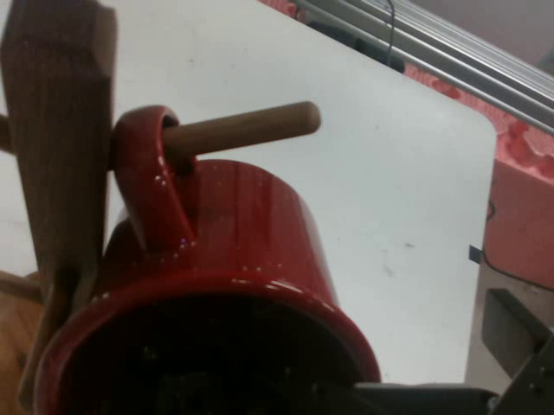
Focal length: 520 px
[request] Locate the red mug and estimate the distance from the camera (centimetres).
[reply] (233, 258), 14.1 cm
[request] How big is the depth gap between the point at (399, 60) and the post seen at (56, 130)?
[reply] 77.6 cm
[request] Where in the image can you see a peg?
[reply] (247, 128)
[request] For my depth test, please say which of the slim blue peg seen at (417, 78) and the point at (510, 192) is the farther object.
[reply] No slim blue peg visible
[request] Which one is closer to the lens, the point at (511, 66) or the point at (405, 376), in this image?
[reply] The point at (405, 376)
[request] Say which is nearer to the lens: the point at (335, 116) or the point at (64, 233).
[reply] The point at (64, 233)
